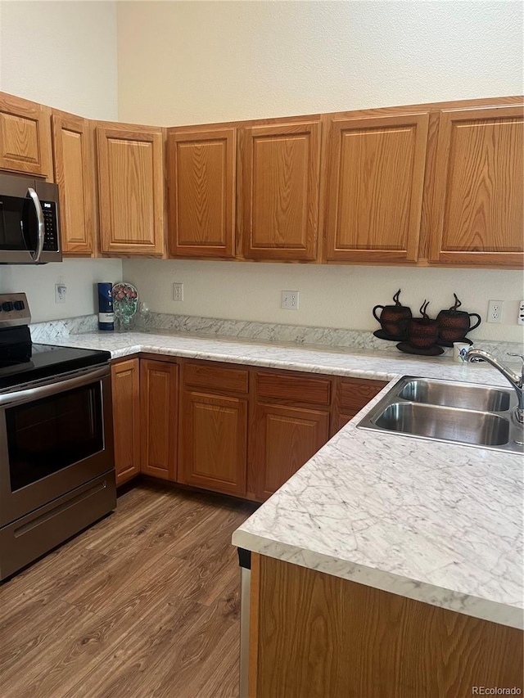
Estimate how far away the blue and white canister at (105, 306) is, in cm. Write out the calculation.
Edge pixels: (104, 282), (106, 331)
Actual size: about 32.0 cm
Apparent size = sqrt((106 - 104)^2 + (331 - 282)^2) = 49 px
Focal length: about 510 px
Distance = focal length * actual size / apparent size = 510 * 32.0 / 49 = 333.1 cm
